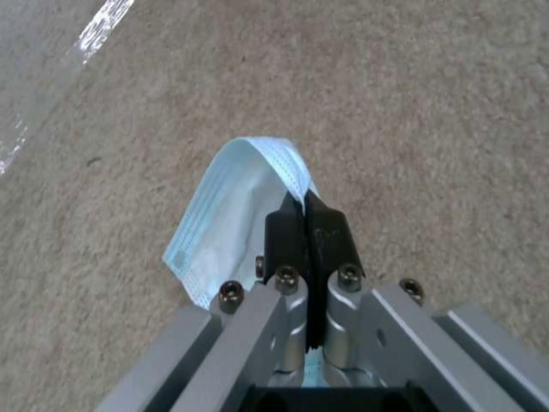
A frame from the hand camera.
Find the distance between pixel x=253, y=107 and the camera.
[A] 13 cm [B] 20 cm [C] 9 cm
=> [B] 20 cm
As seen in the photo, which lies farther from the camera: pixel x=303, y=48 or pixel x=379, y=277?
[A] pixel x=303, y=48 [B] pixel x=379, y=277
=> [A] pixel x=303, y=48
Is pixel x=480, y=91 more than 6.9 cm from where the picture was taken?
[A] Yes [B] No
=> [A] Yes
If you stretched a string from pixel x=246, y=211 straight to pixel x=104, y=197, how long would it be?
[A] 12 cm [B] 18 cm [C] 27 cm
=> [A] 12 cm
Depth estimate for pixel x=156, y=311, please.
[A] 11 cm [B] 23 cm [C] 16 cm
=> [C] 16 cm
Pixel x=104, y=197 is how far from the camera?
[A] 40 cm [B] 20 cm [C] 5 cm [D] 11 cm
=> [B] 20 cm
